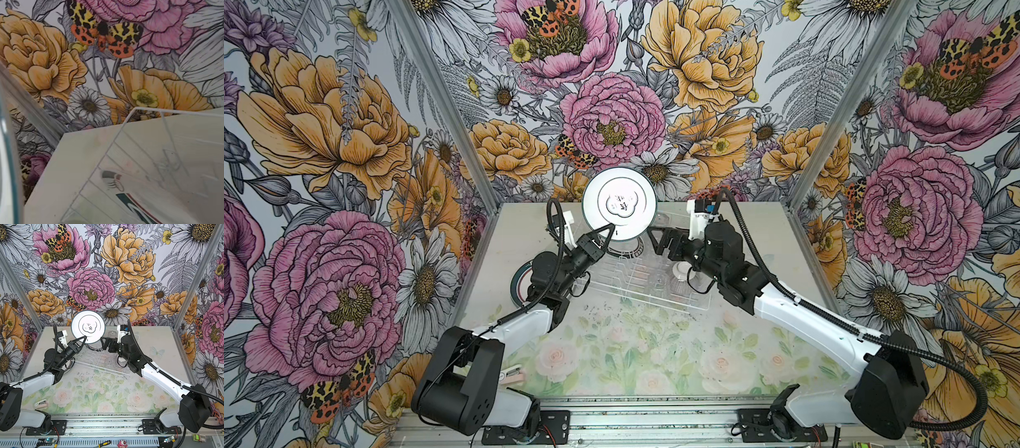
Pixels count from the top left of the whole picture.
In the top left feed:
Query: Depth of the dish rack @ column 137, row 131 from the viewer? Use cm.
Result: 62.7 centimetres
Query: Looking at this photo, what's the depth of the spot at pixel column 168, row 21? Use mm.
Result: 484 millimetres
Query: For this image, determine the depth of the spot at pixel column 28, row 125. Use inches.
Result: 31.8 inches
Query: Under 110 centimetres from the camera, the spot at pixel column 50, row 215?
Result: Yes
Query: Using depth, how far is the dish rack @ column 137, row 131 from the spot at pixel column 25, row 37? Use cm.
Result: 33.3 centimetres
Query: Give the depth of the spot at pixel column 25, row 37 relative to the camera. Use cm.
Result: 64.0 centimetres
